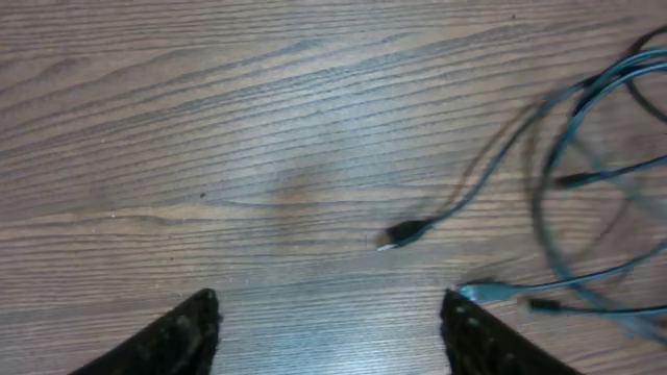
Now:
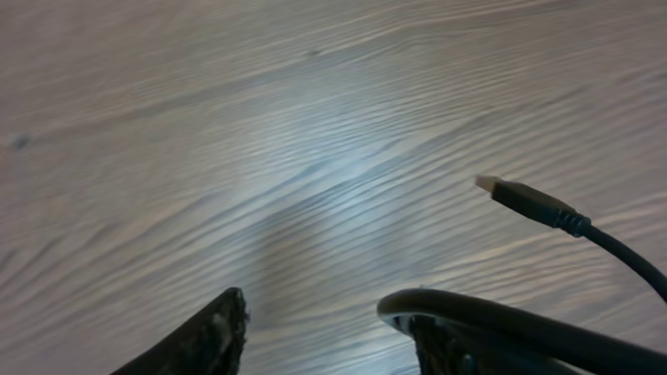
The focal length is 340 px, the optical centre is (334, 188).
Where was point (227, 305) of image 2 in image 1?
on the gripper
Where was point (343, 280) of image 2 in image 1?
[311, 174]
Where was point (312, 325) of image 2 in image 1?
[269, 213]
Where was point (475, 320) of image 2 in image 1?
on the gripper
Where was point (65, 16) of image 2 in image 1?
out of view
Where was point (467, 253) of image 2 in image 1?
[449, 174]
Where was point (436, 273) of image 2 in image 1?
[411, 187]
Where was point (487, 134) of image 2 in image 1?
[505, 49]
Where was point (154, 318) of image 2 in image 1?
[105, 171]
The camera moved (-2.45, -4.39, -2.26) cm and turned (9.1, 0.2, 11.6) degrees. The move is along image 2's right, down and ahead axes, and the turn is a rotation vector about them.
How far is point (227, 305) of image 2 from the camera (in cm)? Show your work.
Same point in image 1: it moves with the camera, so can't triangulate
Estimated depth: about 8.2 cm
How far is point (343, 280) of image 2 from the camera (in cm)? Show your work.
Same point in image 1: (311, 174)
Lens distortion: small
Without the rotation = (311, 174) rotated by (-9.1, -0.2, -11.6) degrees = (313, 233)
Disparity in y = 233 - 280 = -47 px
Pixels from centre = 233 - 188 = 45 px
Depth = (focal length * move down - pixels from centre * move ahead) / disparity = (340 * (-4.39) - 45 * (-2.26)) / (-47) = (-1492.6 - (-101.7)) / (-47) = -1390.9 / (-47) = 29.6 cm
